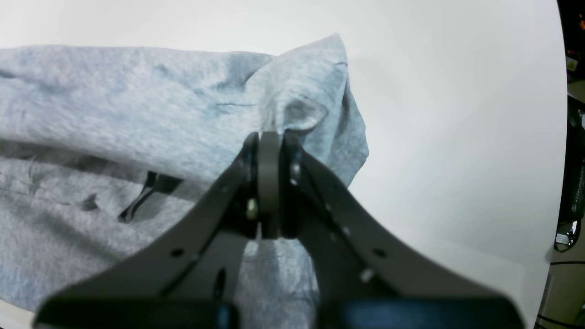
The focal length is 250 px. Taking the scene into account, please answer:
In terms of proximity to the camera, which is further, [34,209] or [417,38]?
[417,38]

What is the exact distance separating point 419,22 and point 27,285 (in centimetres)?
39.7

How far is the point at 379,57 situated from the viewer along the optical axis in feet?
0.807

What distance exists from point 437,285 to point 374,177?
19.9 cm

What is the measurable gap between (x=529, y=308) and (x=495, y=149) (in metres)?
0.193

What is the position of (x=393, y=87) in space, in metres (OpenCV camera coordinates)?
(0.099, -0.077, 0.249)

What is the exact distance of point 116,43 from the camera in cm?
19.5

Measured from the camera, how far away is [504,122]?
278 millimetres

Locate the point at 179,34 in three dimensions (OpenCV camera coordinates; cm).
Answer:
(-9.3, -10.8, 20.6)

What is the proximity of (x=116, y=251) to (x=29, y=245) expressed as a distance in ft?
0.183

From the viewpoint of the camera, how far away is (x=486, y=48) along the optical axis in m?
0.275

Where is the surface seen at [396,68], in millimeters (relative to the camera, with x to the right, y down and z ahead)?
(103, -96, 250)

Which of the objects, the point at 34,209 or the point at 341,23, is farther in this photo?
the point at 341,23

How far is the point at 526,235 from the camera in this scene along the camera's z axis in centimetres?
28.4

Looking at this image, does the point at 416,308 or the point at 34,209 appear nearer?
the point at 416,308

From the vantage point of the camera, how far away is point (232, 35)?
215 millimetres

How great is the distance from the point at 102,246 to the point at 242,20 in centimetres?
20.9

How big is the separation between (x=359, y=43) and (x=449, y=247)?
0.227 metres

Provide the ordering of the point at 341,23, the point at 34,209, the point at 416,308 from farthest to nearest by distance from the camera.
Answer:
the point at 341,23 → the point at 34,209 → the point at 416,308

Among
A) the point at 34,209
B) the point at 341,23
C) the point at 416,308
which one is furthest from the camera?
the point at 341,23

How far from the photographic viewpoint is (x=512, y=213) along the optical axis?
0.915 ft

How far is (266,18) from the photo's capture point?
0.222 meters

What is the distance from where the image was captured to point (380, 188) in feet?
0.793
